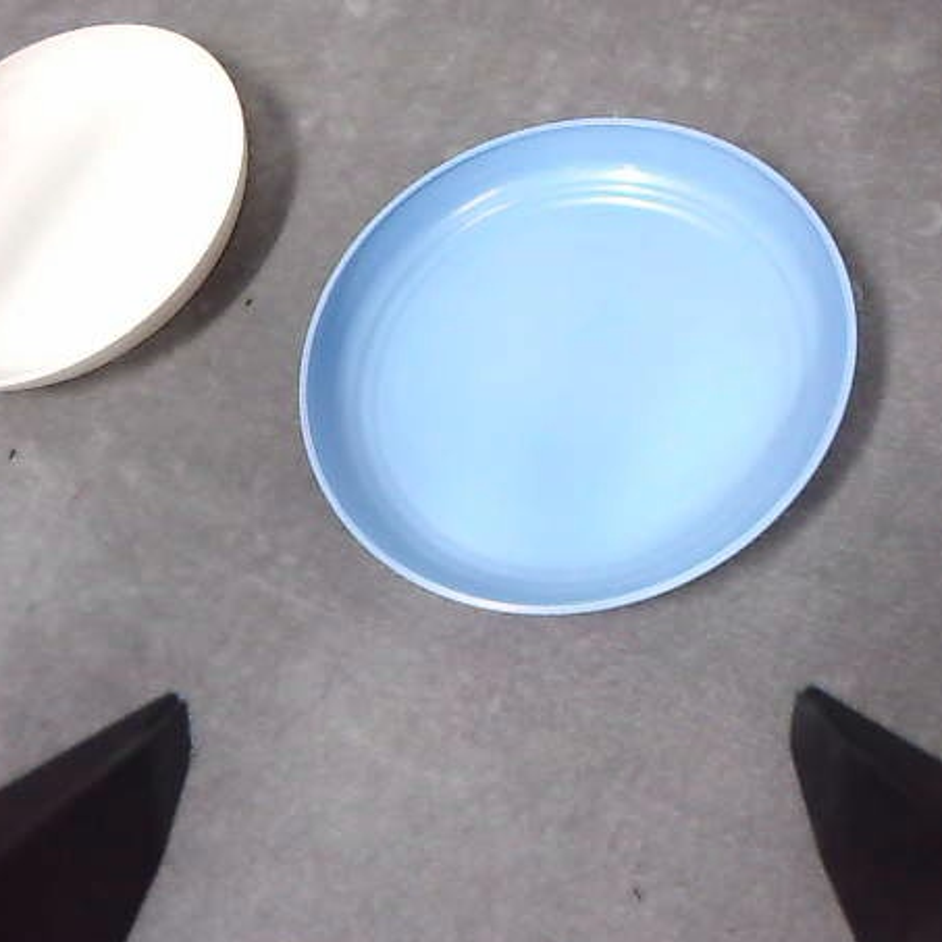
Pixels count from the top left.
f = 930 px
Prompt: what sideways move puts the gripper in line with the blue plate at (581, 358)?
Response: 34 mm to the right

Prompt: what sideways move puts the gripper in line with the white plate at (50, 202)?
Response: 211 mm to the left

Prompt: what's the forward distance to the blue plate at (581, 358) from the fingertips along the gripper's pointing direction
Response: 246 mm

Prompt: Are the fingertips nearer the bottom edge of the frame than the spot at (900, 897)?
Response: no

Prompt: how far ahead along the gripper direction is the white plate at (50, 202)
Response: 368 mm

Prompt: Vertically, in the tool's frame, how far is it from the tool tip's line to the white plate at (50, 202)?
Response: 40 mm up

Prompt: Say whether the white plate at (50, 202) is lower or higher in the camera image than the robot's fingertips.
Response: higher

